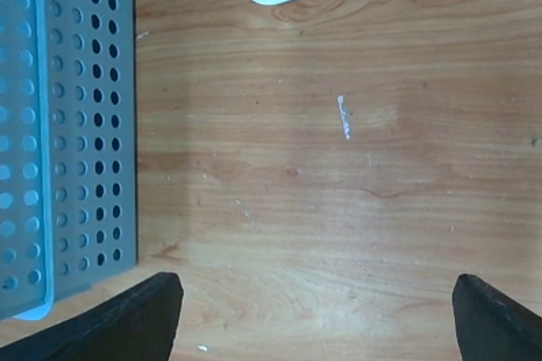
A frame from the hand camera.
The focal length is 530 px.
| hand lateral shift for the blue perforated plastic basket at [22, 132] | left 16.1 cm |
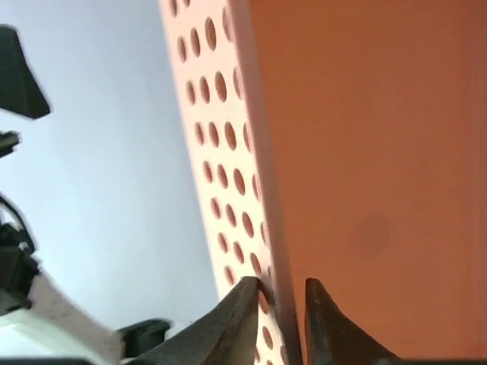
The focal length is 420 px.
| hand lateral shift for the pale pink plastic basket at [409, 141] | right 7.1 cm |
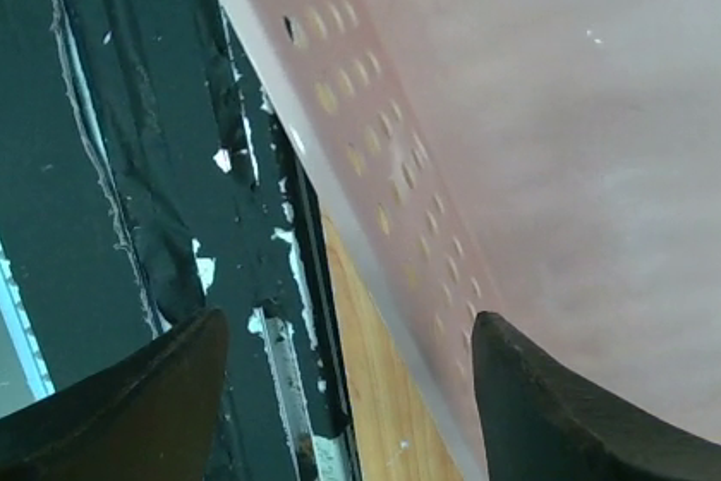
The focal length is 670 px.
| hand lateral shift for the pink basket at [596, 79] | right 7.1 cm |
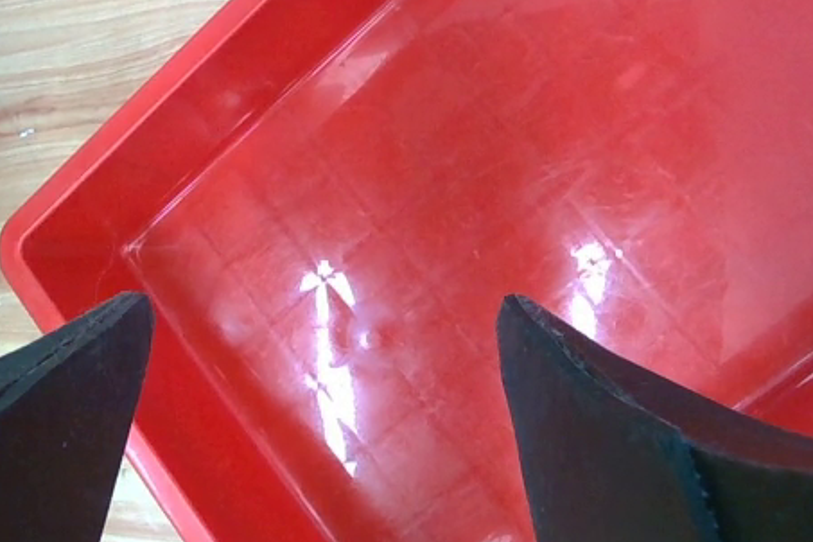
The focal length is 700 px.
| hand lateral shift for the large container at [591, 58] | right 12.0 cm |
